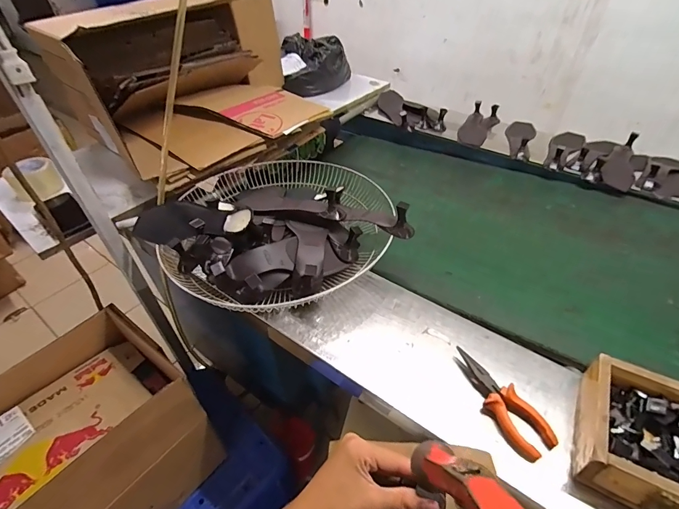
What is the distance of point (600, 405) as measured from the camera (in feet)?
1.405

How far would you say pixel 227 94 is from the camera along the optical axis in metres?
1.078

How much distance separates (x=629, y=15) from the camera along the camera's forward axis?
1385mm

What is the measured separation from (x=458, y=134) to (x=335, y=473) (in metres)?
0.974

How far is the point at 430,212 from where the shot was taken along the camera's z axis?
0.879 m

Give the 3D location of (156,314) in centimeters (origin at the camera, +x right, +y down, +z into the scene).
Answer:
(-45.3, 14.9, 89.9)

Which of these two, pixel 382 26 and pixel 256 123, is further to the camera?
pixel 382 26

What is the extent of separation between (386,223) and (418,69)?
164.8 centimetres

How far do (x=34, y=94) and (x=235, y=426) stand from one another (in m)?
0.832

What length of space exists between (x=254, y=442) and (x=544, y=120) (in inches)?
70.13

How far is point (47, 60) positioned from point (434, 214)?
3.363 ft

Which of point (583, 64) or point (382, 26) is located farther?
point (382, 26)

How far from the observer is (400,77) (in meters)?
2.021

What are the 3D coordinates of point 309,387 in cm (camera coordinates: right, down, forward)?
(-8.9, 39.7, 108.8)

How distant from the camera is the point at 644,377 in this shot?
45.5cm

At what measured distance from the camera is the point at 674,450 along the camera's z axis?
420 mm

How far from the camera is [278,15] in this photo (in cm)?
220.7

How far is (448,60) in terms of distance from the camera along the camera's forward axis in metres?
1.850

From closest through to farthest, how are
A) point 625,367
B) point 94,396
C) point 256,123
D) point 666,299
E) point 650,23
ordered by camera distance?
point 625,367
point 666,299
point 94,396
point 256,123
point 650,23

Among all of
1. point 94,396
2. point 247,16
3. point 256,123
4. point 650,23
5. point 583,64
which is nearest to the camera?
point 94,396

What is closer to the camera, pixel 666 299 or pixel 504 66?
pixel 666 299

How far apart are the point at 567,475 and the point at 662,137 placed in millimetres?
1645

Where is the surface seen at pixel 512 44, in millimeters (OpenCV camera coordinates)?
(787, -955, 1655)
